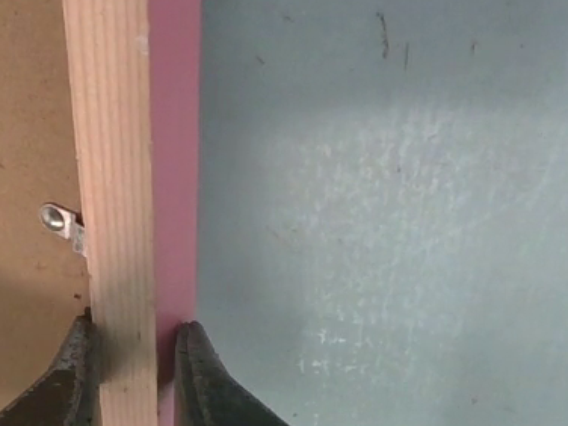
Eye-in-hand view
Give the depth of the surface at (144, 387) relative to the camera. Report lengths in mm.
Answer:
136
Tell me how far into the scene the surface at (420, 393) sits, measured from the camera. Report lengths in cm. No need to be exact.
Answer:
21
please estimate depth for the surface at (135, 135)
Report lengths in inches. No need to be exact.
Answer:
4
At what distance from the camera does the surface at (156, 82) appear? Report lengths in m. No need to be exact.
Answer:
0.10
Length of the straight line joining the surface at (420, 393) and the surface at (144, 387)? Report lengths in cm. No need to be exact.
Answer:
11
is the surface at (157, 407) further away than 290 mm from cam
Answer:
Nope.
